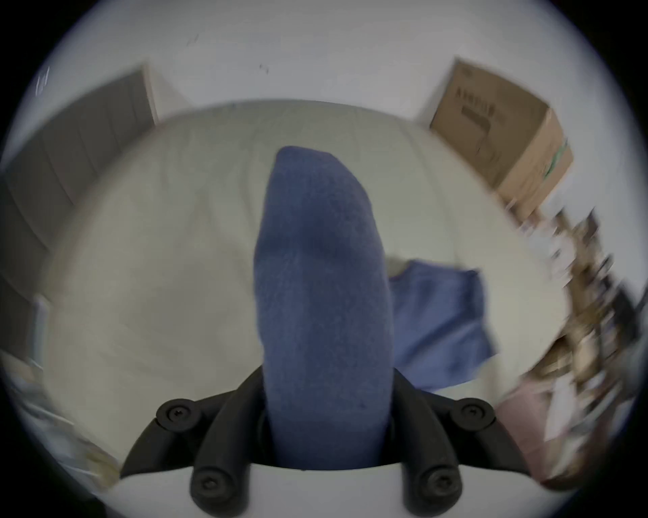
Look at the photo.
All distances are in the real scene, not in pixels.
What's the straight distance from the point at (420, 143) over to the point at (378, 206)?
525 mm

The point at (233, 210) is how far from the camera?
268 mm

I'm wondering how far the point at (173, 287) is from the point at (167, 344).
72 mm

